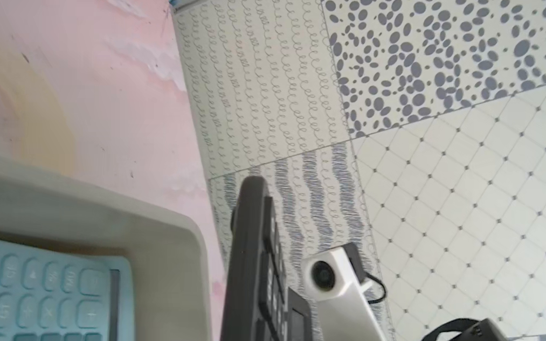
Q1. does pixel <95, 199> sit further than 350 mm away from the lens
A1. no

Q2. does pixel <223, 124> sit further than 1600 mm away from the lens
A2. no

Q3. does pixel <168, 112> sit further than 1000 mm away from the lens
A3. no

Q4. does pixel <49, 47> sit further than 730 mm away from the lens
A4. no

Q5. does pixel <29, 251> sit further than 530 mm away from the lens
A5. no

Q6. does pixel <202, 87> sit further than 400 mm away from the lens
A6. yes

